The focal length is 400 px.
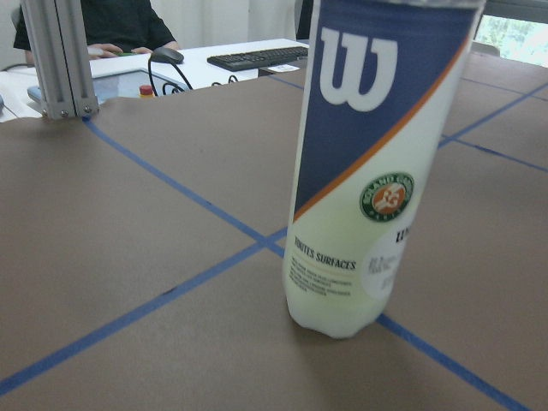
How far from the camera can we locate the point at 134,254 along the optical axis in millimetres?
316

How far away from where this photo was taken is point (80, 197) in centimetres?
36.9

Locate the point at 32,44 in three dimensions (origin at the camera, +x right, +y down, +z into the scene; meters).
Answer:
(-0.306, -0.206, 0.500)

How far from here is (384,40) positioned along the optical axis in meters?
0.165

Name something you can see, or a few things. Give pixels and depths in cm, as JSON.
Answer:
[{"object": "label", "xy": [377, 162], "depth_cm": 19.4}]

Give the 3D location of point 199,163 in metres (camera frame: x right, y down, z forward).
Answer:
(-0.082, -0.049, 0.440)

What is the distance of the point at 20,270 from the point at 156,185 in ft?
0.472

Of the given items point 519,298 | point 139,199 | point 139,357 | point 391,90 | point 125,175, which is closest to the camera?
point 391,90

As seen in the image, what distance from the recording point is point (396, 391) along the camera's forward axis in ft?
0.789

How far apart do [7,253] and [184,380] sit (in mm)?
180

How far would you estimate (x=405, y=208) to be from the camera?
215 millimetres

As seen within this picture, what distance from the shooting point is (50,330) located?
0.833ft

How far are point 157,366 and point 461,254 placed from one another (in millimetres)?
267

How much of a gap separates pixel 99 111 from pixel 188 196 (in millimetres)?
230

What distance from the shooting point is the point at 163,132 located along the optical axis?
49.3 cm

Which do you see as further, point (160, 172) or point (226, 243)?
point (160, 172)

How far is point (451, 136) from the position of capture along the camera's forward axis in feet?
1.857

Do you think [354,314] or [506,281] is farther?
[506,281]
